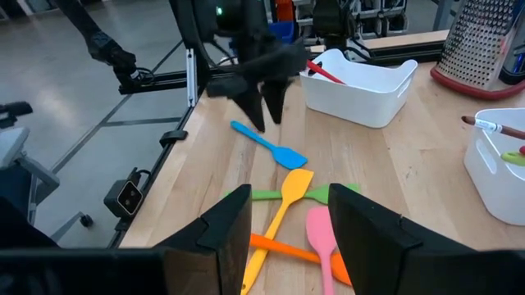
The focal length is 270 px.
Q1. Going to the yellow spatula at (296, 183) and then back again, does the gripper move rightward first, in the camera's view?
A1. Yes

Q2. If pixel rows were numbered from the bottom of the photo upward, which of the yellow spatula at (296, 183) or the orange spoon at (259, 242) would sit on a higher-numbered row?
A2. The yellow spatula

